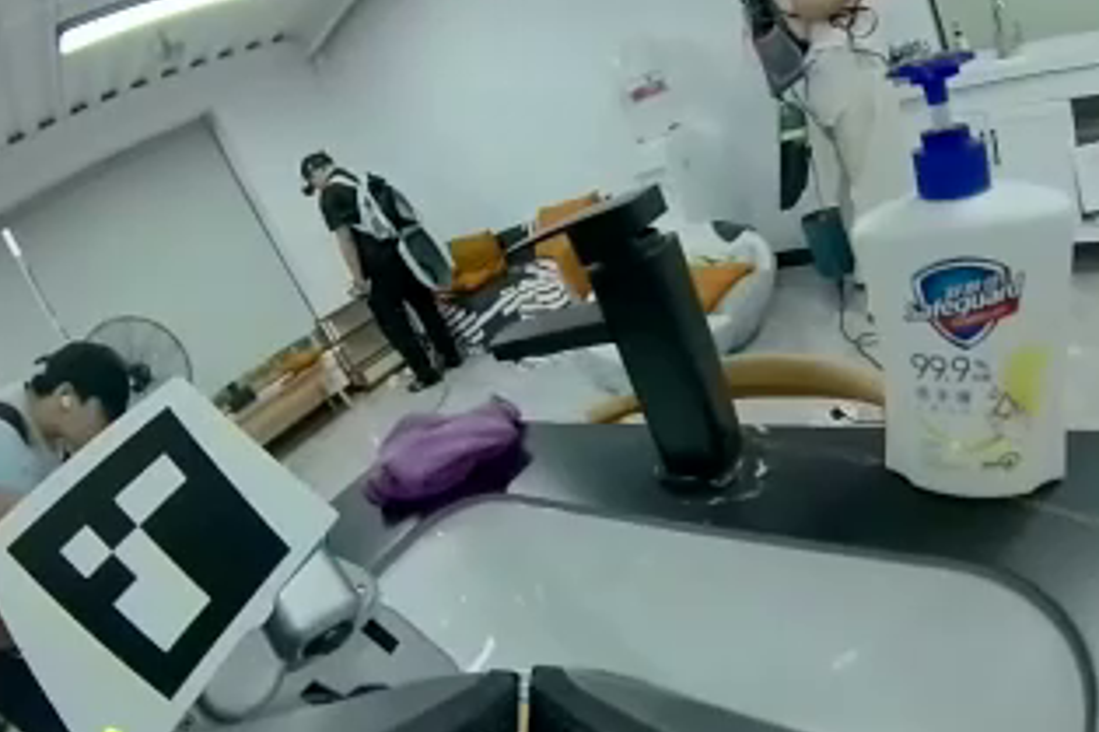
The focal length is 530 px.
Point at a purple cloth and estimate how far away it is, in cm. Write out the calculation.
Position in the image: (439, 457)
Endpoints: (368, 472), (519, 442)
Size in the image = sqrt((519 - 368)^2 + (472 - 442)^2) = 154 px
Physical size ≈ 14.9 cm
Distance = focal length * physical size / size in the image = 530 * 14.9 / 154 = 51.3 cm
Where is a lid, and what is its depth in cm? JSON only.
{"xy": [950, 159], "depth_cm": 16.6}
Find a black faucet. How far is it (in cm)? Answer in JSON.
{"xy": [649, 313], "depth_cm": 28.6}
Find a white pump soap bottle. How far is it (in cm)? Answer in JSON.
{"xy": [967, 264], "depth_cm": 17.0}
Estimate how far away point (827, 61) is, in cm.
146.6
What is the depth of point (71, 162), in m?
2.80
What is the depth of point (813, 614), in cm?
23.2
